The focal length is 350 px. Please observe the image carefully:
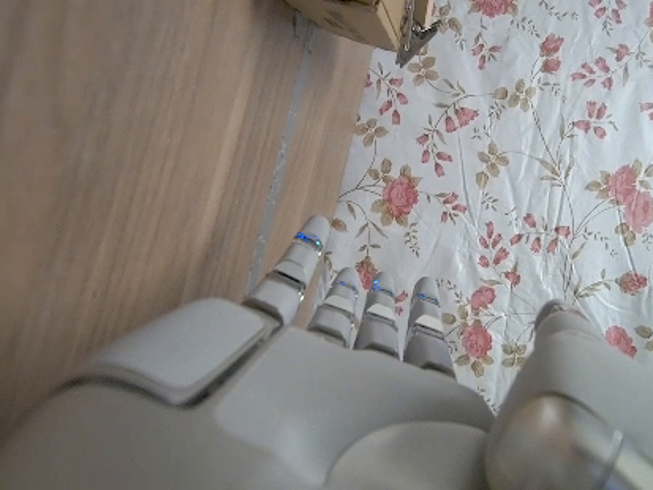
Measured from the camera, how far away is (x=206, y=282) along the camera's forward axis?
22.1 centimetres

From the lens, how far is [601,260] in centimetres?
48.9

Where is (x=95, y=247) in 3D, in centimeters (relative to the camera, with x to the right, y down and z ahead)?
(-7.8, 0.2, 14.2)

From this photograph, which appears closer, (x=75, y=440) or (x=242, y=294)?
(x=75, y=440)

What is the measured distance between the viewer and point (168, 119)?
165mm

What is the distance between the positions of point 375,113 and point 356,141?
0.172ft

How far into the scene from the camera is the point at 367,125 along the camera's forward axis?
571 mm

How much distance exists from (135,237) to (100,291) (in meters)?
0.023

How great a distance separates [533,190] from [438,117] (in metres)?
0.187

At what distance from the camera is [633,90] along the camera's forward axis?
0.501 meters

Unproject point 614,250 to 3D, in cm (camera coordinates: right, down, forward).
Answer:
(46.3, 0.6, 48.7)

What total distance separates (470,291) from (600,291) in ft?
0.696

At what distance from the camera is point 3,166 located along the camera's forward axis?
0.363 ft

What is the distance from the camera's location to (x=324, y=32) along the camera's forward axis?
0.336 metres

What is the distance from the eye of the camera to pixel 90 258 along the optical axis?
0.142 meters

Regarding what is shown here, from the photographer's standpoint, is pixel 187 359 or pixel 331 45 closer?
pixel 187 359

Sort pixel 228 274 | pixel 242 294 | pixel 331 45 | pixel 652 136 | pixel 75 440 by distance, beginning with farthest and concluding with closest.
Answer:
pixel 652 136 → pixel 331 45 → pixel 242 294 → pixel 228 274 → pixel 75 440

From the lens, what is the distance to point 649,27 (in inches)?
19.88

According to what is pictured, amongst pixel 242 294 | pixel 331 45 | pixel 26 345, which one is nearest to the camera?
pixel 26 345

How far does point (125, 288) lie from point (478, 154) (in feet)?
1.704

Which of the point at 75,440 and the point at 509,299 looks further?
the point at 509,299

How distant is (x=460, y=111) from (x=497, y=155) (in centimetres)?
8.8

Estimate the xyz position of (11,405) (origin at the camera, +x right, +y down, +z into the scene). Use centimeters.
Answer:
(-9.2, 4.6, 12.5)
